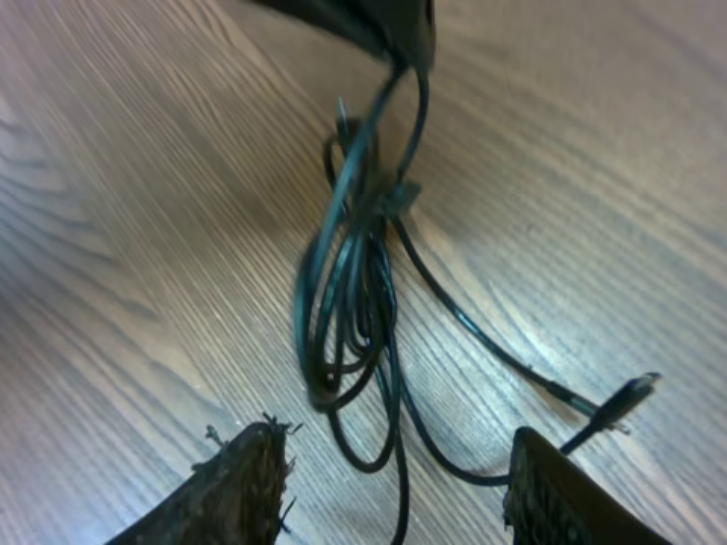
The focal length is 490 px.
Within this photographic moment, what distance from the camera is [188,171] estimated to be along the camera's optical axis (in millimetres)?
334

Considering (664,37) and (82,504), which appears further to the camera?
(664,37)

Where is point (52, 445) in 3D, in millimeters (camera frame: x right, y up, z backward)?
(-179, -100, -297)

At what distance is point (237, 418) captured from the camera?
285 millimetres

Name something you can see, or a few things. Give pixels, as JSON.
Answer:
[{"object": "cables", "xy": [353, 258]}]

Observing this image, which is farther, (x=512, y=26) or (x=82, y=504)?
(x=512, y=26)

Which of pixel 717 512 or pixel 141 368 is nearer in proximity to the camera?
pixel 717 512

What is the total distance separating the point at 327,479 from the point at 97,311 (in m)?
0.18

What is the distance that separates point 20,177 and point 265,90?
0.18 m

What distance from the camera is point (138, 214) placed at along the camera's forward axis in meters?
0.33

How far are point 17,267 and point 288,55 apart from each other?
0.23 meters

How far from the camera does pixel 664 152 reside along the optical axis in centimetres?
28.9

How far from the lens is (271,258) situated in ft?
1.01

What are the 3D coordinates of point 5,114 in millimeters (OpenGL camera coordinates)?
(-254, 113, -369)

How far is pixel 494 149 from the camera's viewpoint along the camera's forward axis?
0.31 m

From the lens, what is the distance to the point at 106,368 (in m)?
0.30

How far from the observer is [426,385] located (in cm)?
27.4

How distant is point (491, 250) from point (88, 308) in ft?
0.82
